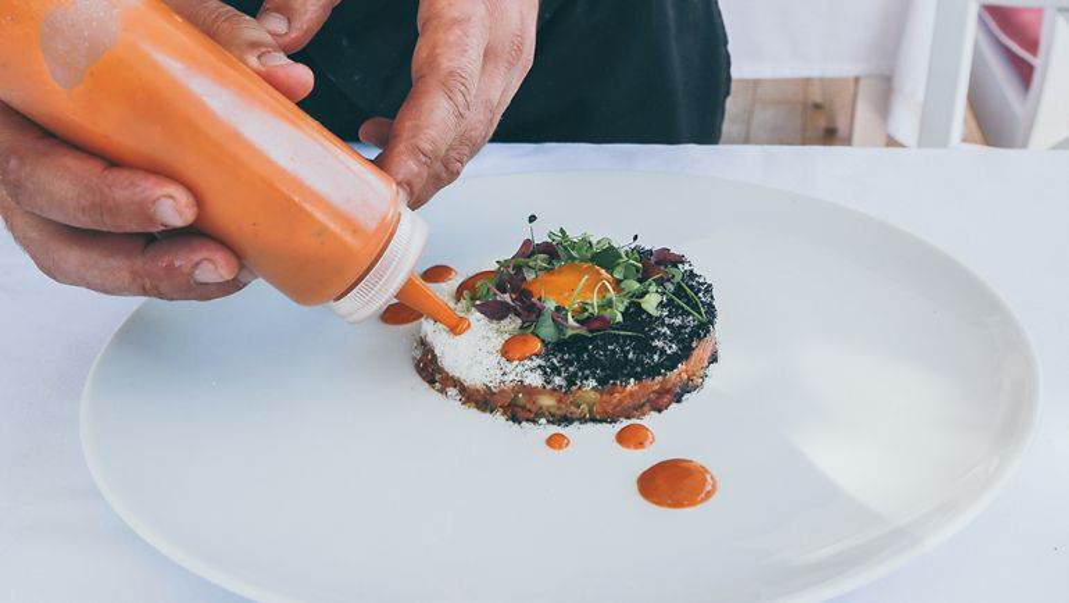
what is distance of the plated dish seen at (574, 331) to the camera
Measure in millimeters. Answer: around 579 millimeters
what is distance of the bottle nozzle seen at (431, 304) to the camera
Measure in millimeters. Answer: around 583 millimeters
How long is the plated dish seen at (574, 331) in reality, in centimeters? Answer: around 10.3 centimeters
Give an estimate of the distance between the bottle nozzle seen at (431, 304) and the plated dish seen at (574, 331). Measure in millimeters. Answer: around 49 millimeters
